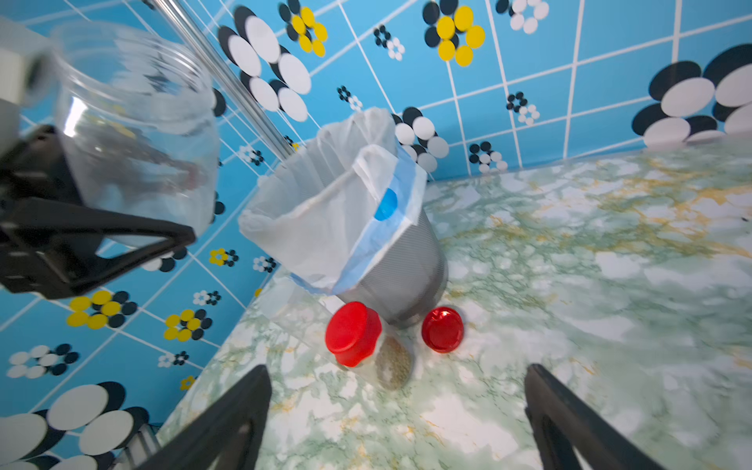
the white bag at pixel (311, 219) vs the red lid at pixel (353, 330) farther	red lid
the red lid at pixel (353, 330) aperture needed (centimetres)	6.6
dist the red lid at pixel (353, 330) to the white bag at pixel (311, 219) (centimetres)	13.5
